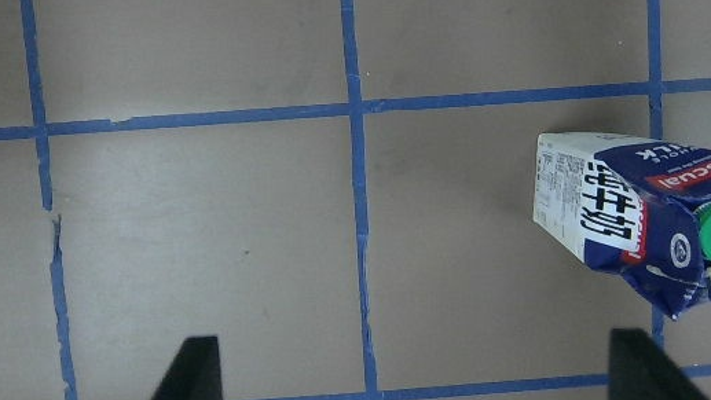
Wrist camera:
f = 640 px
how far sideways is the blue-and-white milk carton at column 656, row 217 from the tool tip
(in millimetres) The lateral move that lines the hand up with the blue-and-white milk carton at column 656, row 217 is 150 millimetres to the right.
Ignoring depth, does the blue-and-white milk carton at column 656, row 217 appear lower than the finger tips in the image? No.
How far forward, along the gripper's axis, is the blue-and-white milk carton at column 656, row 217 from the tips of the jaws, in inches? Depth-wise, along the approach, the blue-and-white milk carton at column 656, row 217 lies in front of the fingers by 7.6 inches.
